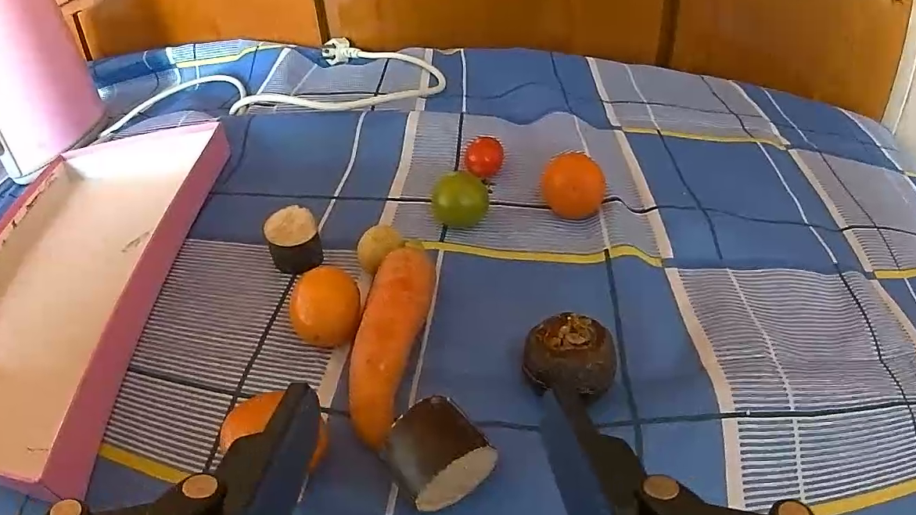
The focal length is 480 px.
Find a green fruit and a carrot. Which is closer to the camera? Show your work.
Green fruit: pixel (458, 199), depth ~ 27.0 cm
Carrot: pixel (401, 290), depth ~ 21.4 cm
Compare the depths: 21.4 < 27.0
Closer to the camera: carrot
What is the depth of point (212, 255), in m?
0.278
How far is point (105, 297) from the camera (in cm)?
24.9
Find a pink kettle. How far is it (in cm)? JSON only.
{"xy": [37, 99], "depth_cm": 35.2}
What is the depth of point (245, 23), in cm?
49.9
